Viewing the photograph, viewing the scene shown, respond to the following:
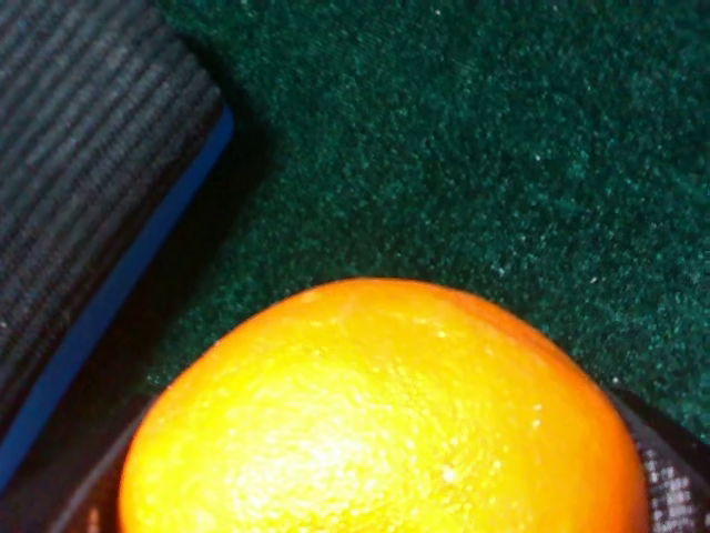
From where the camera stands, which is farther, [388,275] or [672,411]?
[388,275]

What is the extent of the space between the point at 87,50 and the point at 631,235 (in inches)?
4.23

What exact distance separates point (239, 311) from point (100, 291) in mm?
28

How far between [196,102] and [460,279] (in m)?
0.062

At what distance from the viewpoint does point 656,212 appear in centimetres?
13.5

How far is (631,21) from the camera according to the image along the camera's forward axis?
13.6 cm

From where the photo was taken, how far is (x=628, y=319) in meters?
0.134

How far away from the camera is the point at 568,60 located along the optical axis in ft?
0.449

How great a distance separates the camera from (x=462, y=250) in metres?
0.137

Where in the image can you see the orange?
[383,416]

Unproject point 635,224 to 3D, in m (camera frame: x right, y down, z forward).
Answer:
(0.057, -0.009, 0.135)

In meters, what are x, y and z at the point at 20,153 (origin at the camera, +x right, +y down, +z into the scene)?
(-0.056, -0.020, 0.113)

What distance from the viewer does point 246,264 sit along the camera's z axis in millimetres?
139

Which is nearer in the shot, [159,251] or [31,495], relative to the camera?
[31,495]

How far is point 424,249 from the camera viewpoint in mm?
137

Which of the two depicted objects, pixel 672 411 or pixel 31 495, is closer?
pixel 31 495

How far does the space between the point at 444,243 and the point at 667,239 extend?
4.4cm

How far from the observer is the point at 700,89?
135 mm
